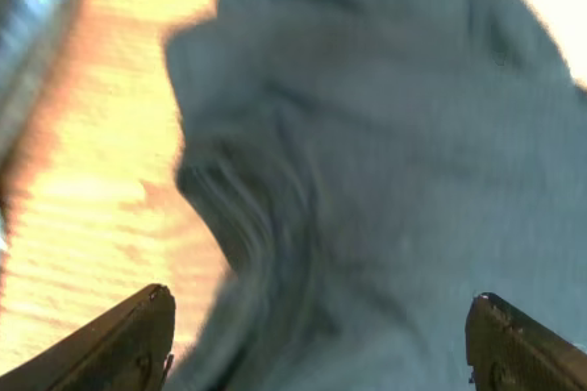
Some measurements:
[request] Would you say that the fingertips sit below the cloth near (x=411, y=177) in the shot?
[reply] Yes.
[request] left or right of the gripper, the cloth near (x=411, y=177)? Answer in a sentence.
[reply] To reach the cloth near (x=411, y=177), the hand has to go right.
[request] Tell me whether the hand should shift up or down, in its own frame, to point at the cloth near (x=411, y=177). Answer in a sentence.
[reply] In the gripper's frame, the vertical direction toward the cloth near (x=411, y=177) is down.
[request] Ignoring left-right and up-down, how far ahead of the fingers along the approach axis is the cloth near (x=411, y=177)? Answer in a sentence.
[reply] Ignoring sideways offset, the cloth near (x=411, y=177) is ahead of the fingertips along the gripper's pointing direction by 12.0 cm.
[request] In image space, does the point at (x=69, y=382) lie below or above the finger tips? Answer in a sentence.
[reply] In the picture, the point at (x=69, y=382) is below the finger tips.
